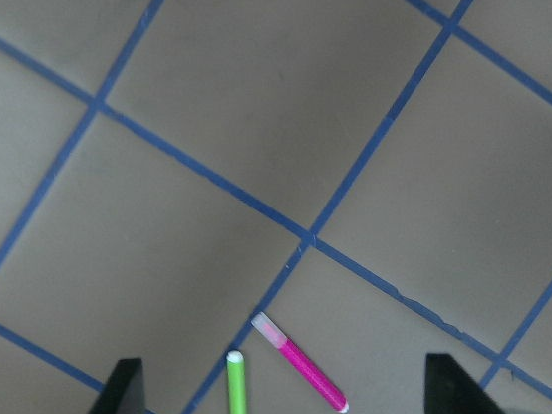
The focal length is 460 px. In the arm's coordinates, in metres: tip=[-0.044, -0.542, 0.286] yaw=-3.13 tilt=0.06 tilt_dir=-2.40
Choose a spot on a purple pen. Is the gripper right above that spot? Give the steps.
Purple pen: pixel (263, 324)
Where the gripper would land: (246, 239)
Gap right in the image ≈ 0.015 m
Gap up in the image ≈ -0.084 m
Image right, in the arm's axes = (cos(yaw), sin(yaw)) = (cos(-3.13), sin(-3.13)) = (-1.000, -0.012)
Image up, in the arm's axes = (-sin(yaw), cos(yaw)) = (0.012, -1.000)
Move = gap right × image right + gap up × image up = 0.015 × (-1.000, -0.012) + (-0.084) × (0.012, -1.000) = (-0.016, 0.084) m
Goal = tip + move = (-0.044, -0.542) + (-0.016, 0.084) = (-0.060, -0.458) m
Length of the move = √((-0.016)² + 0.084²) = 0.086 m
Lined up (within 0.02 m)? 0.086 ≥ 0.02, so no
